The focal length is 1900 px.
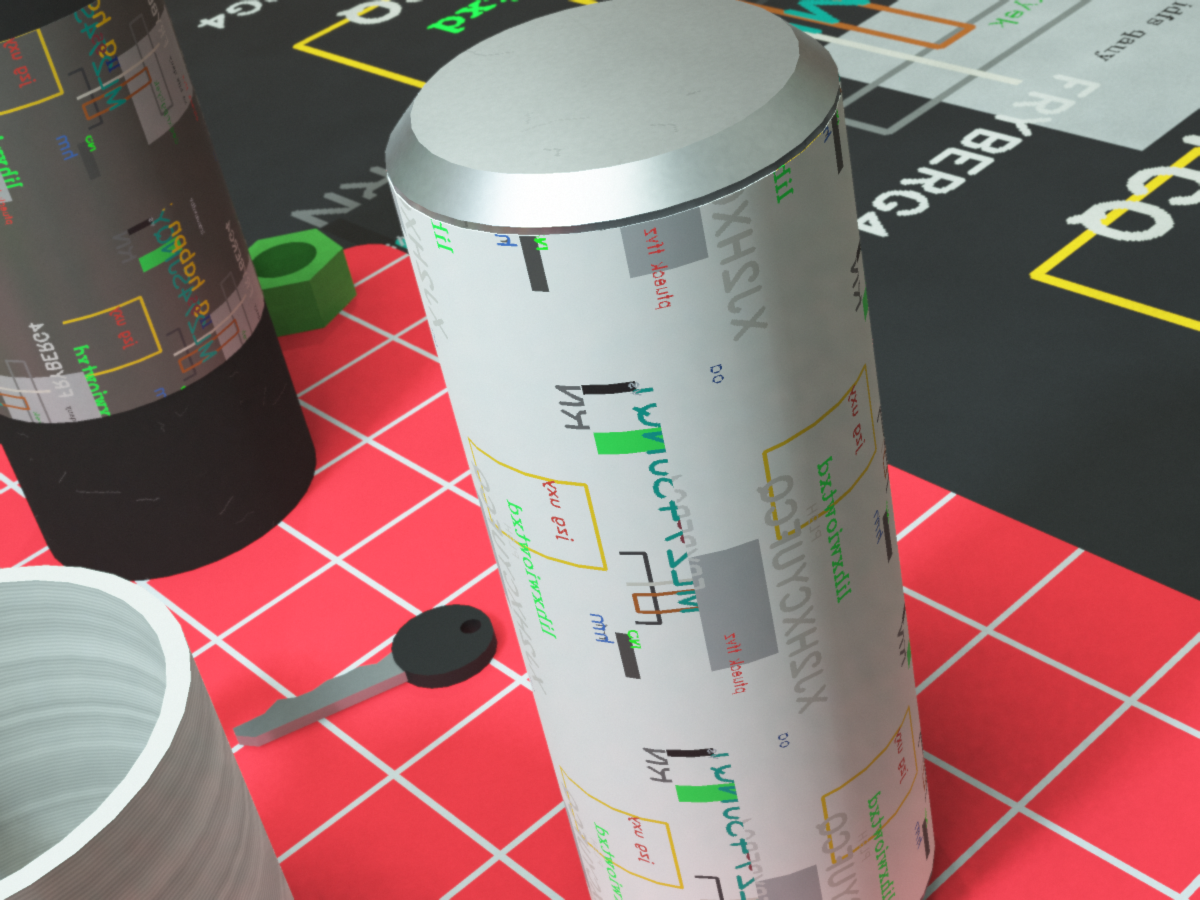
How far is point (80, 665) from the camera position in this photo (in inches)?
10.30

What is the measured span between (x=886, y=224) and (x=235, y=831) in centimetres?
25.8

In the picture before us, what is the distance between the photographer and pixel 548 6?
0.594 metres

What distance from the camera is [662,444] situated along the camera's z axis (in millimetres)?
213

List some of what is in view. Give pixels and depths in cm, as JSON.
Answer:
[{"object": "key", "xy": [413, 659], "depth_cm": 34.3}]

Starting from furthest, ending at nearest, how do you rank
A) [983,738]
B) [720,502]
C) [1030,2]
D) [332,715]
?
[1030,2], [332,715], [983,738], [720,502]

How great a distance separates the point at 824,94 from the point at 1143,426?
0.180 m

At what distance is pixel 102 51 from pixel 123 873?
16.7 cm

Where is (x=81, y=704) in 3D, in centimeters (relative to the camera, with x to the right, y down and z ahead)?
(-7.3, 3.6, 26.6)

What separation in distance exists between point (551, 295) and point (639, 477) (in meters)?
0.025

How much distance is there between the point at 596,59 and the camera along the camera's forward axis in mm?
220

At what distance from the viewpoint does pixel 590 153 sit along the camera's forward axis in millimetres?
201

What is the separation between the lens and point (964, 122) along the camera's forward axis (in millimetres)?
480

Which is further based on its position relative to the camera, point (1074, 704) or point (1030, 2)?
point (1030, 2)

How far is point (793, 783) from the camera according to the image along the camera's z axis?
246mm

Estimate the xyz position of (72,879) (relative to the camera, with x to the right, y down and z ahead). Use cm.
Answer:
(-5.8, 4.8, 21.0)

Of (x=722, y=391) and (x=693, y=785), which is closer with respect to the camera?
(x=722, y=391)

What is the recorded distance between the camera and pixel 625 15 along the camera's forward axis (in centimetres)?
22.9
